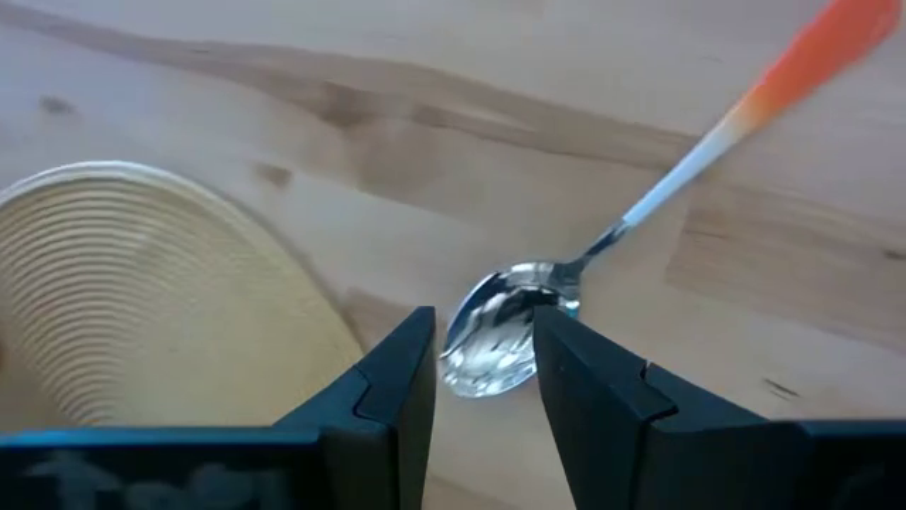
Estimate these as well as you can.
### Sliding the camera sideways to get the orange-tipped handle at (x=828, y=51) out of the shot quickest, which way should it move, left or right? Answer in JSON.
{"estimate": "left"}

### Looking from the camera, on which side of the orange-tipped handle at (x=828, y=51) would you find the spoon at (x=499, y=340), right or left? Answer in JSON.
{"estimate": "left"}

